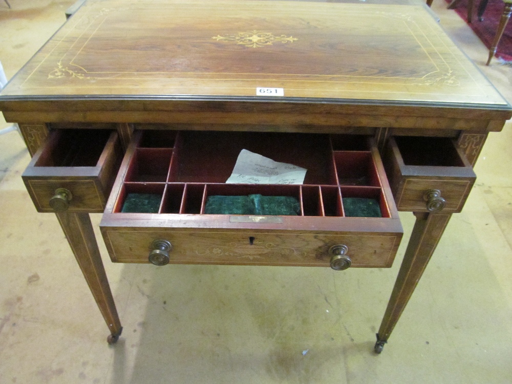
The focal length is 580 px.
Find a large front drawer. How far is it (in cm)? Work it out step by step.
Position in the image: (251, 235)
Edges: (110, 198), (395, 207)
Span in pixels = sqrt((395 - 110)**2 + (207 - 198)**2) = 285 px
Real span ~ 45.3 cm
Distance = focal length * real span / span in pixels = 580 * 45.3 / 285 = 92.2 cm
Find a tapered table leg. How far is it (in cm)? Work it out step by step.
Position in the image: (411, 269)
Edges: (376, 352), (436, 213)
Span in pixels = sqrt((436 - 376)**2 + (352 - 213)**2) = 151 px
Real span ~ 27.1 cm
Distance = focal length * real span / span in pixels = 580 * 27.1 / 151 = 104.1 cm
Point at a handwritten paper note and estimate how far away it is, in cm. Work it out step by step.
Position in the image: (264, 171)
Edges: (234, 168), (304, 175)
Span in pixels = sqrt((304 - 234)**2 + (175 - 168)**2) = 70 px
Real span ~ 12.9 cm
Distance = focal length * real span / span in pixels = 580 * 12.9 / 70 = 106.9 cm
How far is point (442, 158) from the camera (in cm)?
103.2
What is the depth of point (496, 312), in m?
1.288
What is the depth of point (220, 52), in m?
1.046
